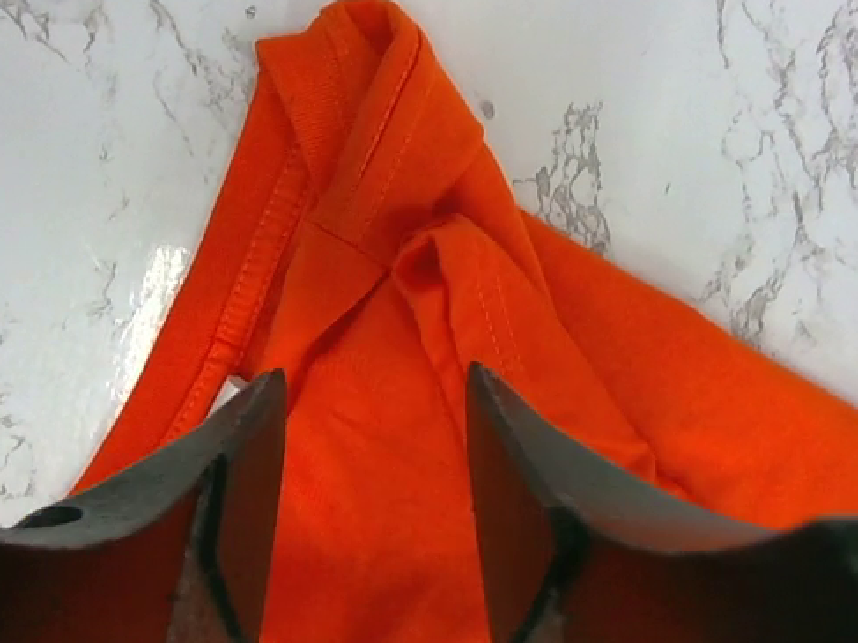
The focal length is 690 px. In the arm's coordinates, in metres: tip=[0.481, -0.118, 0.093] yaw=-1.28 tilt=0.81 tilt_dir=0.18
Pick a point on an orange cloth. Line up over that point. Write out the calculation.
Orange cloth: at (369, 261)
Spot straight below the gripper: (351, 343)
Error right in the image ≈ 0.005 m
Error up in the image ≈ 0.026 m
Image right, in the arm's axes = (cos(yaw), sin(yaw)) = (cos(-1.28), sin(-1.28)) = (0.287, -0.958)
Image up, in the arm's axes = (-sin(yaw), cos(yaw)) = (0.958, 0.287)
Move = error right * image right + error up * image up = 0.005 * (0.287, -0.958) + 0.026 * (0.958, 0.287) = (0.026, 0.003) m
Target = tip + move = (0.481, -0.118) + (0.026, 0.003) = (0.507, -0.115) m
Length of the move = sqrt(0.026^2 + 0.003^2) = 0.026 m
Lined up already (within 0.02 m)? 0.026 >= 0.02, so no
